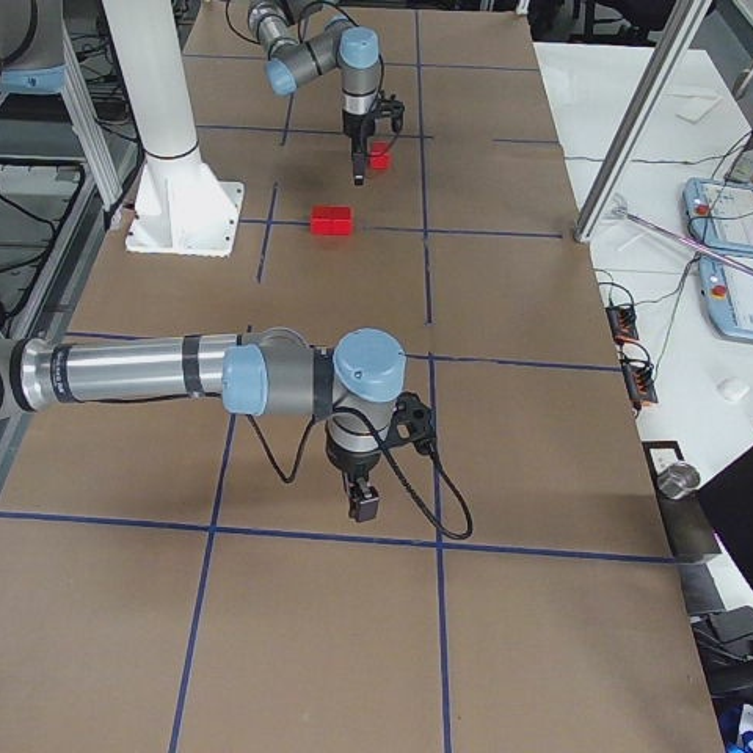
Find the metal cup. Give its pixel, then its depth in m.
(678, 479), 1.093 m
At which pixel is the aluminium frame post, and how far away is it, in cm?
(683, 25), 101.8 cm
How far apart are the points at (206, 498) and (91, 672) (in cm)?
31.8
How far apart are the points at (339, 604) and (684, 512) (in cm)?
66.8
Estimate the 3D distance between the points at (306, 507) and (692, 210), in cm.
140.7
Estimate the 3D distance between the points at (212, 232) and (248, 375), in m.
0.922
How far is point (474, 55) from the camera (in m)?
1.967
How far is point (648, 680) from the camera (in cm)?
88.9
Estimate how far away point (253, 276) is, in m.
1.373
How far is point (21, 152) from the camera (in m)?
3.048
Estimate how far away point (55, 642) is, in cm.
92.2
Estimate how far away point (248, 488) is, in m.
1.071
